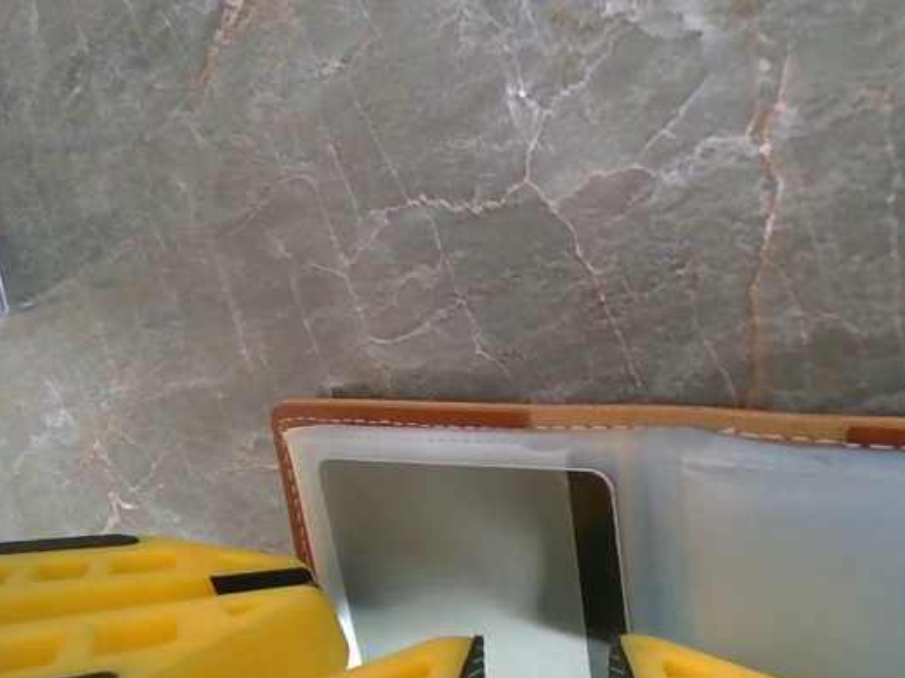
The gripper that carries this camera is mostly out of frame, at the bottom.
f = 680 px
Right or left: which way to slide the gripper toward the card holder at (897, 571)? -> Right.
